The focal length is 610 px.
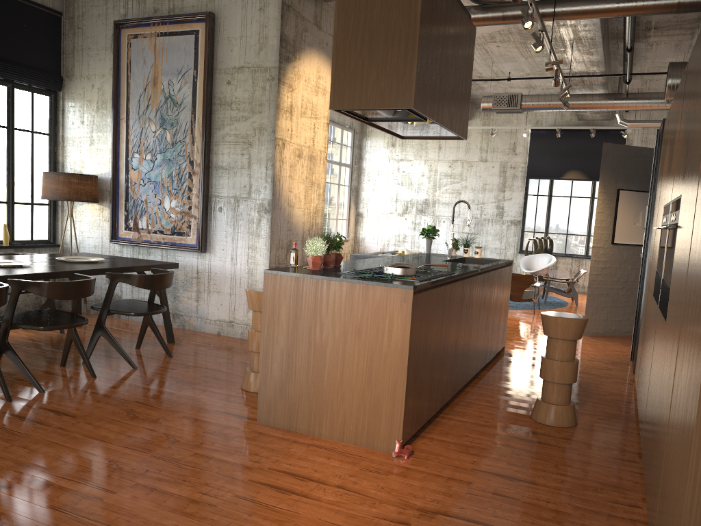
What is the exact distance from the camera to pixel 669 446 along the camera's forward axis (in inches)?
114

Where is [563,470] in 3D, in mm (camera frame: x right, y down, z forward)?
(1537, 1356, 4389)

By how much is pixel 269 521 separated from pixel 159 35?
23.1ft

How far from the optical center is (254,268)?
26.1 feet

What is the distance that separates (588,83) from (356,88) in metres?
9.47

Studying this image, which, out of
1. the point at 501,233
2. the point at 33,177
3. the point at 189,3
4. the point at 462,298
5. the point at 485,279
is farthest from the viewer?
the point at 501,233

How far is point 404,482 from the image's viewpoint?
13.2ft

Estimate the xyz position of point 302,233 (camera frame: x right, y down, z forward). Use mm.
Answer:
(-683, -689, 8586)

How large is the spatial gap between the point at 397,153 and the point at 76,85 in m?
11.2

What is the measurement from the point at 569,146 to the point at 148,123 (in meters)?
12.2

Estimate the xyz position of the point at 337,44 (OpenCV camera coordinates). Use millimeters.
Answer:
(-93, -1759, 4478)

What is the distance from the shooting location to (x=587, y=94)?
41.2 feet

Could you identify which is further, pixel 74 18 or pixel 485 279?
pixel 74 18

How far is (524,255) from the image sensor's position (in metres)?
17.4

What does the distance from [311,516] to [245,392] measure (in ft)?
7.94

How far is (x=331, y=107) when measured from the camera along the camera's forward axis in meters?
4.54

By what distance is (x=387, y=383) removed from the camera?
445cm

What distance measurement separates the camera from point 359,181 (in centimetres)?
1928

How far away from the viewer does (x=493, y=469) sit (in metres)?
4.32

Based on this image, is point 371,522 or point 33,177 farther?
point 33,177

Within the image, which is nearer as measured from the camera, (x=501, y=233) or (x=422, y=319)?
(x=422, y=319)

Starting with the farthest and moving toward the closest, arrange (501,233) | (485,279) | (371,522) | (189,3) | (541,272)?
(501,233), (541,272), (189,3), (485,279), (371,522)

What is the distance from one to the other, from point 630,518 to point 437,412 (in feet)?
6.72
